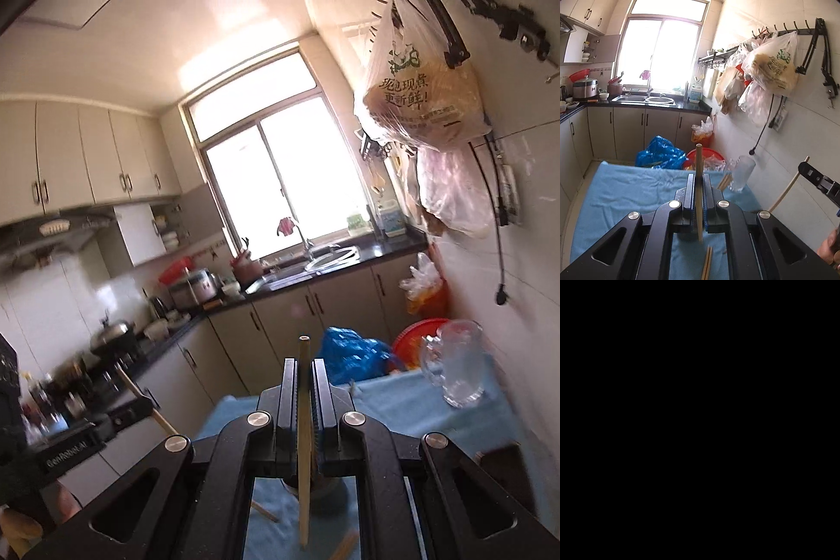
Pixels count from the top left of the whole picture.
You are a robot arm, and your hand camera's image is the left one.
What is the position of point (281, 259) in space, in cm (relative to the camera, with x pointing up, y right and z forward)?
(16.4, 1.5, 212.2)

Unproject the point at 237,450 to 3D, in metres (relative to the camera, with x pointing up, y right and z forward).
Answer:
(-0.046, -0.012, 0.060)

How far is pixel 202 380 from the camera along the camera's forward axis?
148.2 cm

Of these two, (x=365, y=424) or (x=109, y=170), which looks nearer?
(x=365, y=424)

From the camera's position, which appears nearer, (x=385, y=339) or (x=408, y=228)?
(x=385, y=339)

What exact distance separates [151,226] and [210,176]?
0.676 meters

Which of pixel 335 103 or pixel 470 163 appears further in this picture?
pixel 335 103

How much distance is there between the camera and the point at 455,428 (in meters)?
0.325

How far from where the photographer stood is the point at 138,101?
156.3 centimetres

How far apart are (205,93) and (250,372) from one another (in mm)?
2379

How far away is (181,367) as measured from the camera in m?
1.363

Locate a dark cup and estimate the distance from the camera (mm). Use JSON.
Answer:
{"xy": [316, 487], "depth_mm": 259}

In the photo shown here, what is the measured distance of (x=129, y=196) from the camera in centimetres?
151.9

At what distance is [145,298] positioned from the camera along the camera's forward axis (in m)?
1.896

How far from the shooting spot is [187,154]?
2.003 m

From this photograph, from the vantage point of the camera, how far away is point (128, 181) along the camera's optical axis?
1.517 metres

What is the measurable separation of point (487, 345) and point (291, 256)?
1594 millimetres

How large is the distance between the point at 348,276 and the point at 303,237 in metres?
0.611
